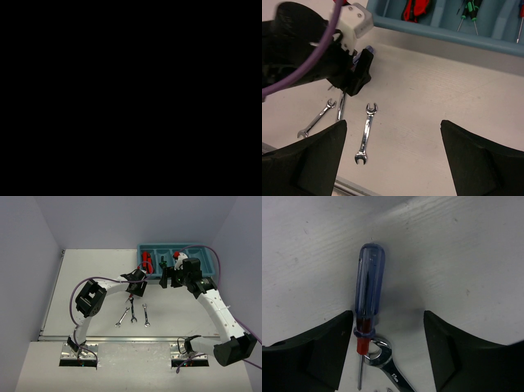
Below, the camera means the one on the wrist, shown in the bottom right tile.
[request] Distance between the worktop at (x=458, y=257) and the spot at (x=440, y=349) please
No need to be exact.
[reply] 80 mm
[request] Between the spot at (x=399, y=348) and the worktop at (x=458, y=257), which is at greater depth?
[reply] the spot at (x=399, y=348)
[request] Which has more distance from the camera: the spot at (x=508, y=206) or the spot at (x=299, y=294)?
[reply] the spot at (x=299, y=294)
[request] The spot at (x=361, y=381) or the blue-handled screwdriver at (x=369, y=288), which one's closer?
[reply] the blue-handled screwdriver at (x=369, y=288)
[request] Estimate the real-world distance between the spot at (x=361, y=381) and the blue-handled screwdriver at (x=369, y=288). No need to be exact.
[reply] 122 mm
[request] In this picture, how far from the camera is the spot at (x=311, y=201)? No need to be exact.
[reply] 116 mm
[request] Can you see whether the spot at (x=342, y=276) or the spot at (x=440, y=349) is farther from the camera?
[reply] the spot at (x=342, y=276)
